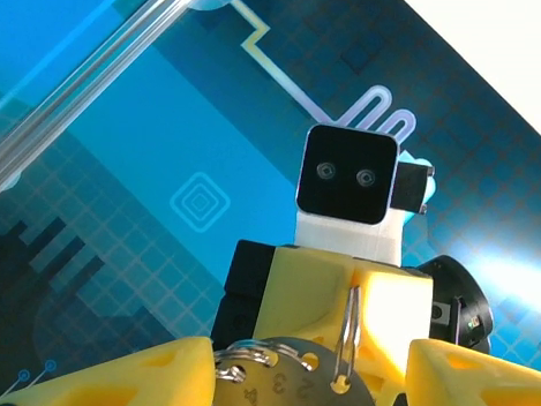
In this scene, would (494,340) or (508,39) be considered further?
(508,39)

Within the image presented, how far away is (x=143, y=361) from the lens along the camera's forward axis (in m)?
0.080

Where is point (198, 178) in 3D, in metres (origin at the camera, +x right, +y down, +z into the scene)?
(-0.110, -0.039, 0.712)

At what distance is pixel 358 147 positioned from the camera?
200mm

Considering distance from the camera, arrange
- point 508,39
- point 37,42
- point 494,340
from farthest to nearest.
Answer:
point 508,39 > point 494,340 > point 37,42

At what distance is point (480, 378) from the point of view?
7.0 centimetres

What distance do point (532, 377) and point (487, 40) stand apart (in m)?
2.733

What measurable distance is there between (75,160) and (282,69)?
13.96 inches

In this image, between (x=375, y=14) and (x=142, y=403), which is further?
(x=375, y=14)

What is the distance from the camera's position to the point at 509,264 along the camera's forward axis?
2.225ft

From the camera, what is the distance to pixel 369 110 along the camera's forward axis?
2.279 feet

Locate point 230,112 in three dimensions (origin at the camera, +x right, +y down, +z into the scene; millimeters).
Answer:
(-62, -142, 710)

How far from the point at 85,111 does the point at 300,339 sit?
70.7 centimetres

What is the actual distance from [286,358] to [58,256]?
0.708 metres

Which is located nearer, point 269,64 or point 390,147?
point 390,147

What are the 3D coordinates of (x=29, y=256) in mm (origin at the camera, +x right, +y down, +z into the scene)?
(-375, 83, 727)

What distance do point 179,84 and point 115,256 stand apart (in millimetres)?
287

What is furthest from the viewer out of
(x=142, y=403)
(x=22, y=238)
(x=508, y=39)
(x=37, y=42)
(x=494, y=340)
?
(x=508, y=39)

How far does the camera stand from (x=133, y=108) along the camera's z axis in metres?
0.720

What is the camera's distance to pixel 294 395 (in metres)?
0.099

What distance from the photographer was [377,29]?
0.695 m

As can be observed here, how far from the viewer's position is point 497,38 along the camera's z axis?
2.292 m

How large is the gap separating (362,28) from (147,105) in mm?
362
